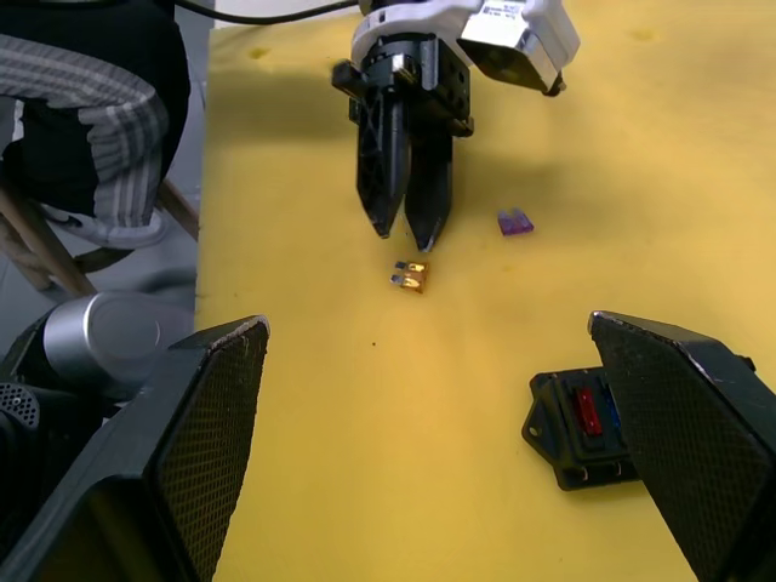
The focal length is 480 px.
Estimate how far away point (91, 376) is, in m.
0.360
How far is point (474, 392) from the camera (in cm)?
22.6
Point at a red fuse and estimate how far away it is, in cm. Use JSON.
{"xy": [586, 411], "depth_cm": 19.1}
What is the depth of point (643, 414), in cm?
8.5
